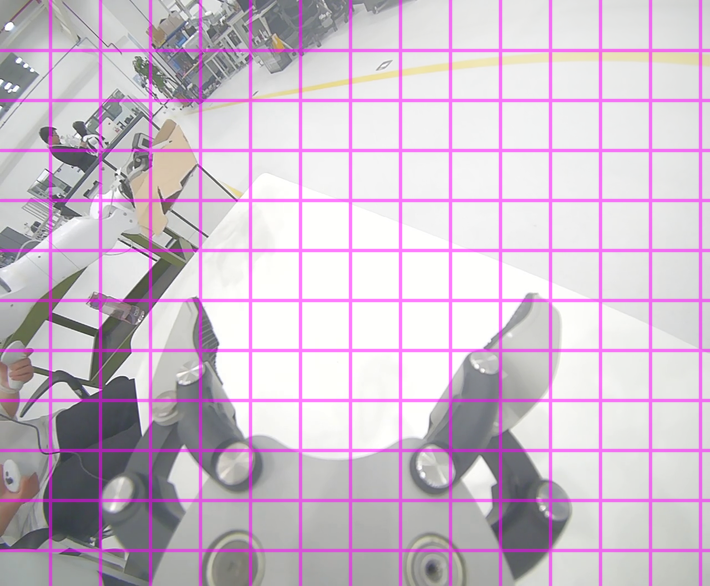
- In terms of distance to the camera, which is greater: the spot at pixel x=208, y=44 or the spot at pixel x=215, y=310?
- The spot at pixel x=208, y=44
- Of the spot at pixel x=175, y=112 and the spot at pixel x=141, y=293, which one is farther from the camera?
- The spot at pixel x=175, y=112
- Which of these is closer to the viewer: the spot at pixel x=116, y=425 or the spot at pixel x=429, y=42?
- The spot at pixel x=116, y=425
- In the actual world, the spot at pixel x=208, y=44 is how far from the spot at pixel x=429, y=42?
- 426.4 cm
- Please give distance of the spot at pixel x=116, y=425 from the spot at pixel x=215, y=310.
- 52.0 cm
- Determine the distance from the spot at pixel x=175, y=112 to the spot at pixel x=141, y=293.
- 573.5 cm
